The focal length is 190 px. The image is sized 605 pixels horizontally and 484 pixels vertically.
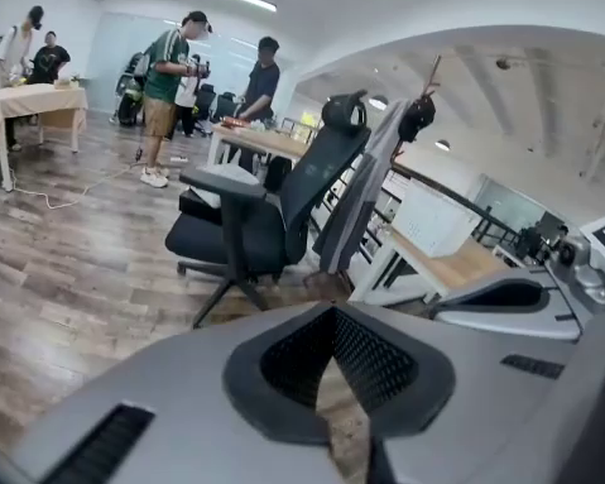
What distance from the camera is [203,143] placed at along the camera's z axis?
332.0cm

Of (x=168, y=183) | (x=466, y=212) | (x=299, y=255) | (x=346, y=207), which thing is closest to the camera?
(x=466, y=212)

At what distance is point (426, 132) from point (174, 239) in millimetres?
7735

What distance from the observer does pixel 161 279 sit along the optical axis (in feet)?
3.28

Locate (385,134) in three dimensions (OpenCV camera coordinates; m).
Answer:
(0.439, -0.570, 0.844)

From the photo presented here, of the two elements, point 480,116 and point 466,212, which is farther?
point 480,116

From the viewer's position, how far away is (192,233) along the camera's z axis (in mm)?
675

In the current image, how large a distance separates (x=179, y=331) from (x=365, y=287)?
0.91 metres

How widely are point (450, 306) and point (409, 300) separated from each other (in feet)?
5.52

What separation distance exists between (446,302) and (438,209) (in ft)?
1.83

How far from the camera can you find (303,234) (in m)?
0.85

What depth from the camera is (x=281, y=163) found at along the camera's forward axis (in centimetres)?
237.6

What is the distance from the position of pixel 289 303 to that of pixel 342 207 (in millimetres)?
683

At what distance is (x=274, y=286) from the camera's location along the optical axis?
1.29 m

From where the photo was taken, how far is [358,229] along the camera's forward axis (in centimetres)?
110.2

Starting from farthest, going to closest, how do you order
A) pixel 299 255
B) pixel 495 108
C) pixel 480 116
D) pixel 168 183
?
1. pixel 480 116
2. pixel 495 108
3. pixel 168 183
4. pixel 299 255

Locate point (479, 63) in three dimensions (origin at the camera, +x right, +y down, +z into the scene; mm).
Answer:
(3254, -3250, 1621)

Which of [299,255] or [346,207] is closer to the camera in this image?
[299,255]

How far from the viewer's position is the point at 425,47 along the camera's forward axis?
908 millimetres

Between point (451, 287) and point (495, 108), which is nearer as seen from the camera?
point (451, 287)

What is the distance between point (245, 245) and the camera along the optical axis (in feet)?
2.37

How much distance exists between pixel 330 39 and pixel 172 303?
15.197 ft

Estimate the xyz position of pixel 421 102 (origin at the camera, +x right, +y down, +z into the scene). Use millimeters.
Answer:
(598, -702, 688)
